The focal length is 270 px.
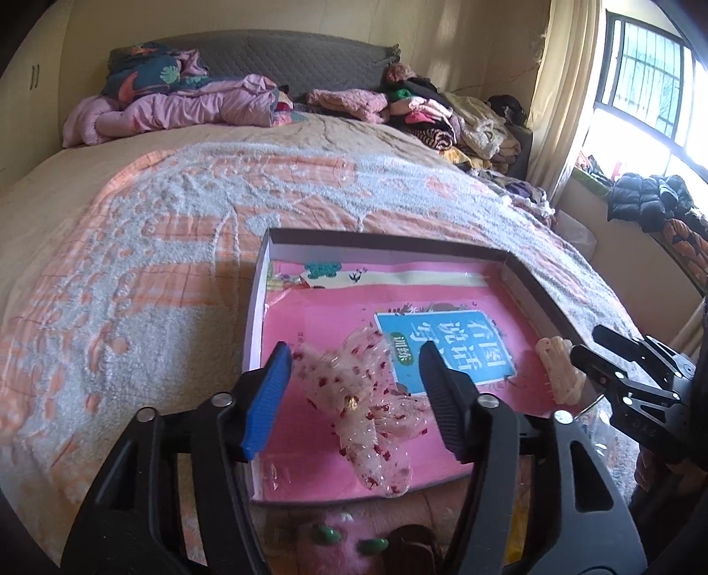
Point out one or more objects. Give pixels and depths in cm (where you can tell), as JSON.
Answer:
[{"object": "window", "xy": [642, 79]}, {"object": "pink plush toy", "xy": [345, 544]}, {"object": "pink book", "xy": [310, 318], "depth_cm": 22.0}, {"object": "shallow cardboard box", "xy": [390, 241], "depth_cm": 28.5}]

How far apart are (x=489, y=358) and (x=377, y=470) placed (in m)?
0.16

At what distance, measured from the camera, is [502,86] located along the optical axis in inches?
61.36

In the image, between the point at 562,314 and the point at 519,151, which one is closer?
the point at 562,314

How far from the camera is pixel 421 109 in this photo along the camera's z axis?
1.33 m

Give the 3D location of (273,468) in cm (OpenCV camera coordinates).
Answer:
(-4.3, 10.1, 11.7)

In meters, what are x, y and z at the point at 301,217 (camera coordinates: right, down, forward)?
(-0.068, -0.084, 0.350)

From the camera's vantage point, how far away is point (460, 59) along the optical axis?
1667mm

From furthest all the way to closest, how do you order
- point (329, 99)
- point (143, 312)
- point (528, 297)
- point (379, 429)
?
point (329, 99) > point (528, 297) > point (143, 312) > point (379, 429)

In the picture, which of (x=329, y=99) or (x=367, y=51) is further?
(x=367, y=51)

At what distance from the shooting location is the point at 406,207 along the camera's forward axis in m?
0.45

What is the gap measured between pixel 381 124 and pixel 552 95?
124.7 cm

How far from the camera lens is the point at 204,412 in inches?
2.52

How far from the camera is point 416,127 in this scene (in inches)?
55.09

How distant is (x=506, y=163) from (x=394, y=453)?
193.2 centimetres

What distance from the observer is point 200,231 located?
0.28 meters

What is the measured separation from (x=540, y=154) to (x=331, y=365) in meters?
1.96

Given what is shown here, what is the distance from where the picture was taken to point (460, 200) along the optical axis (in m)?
0.58
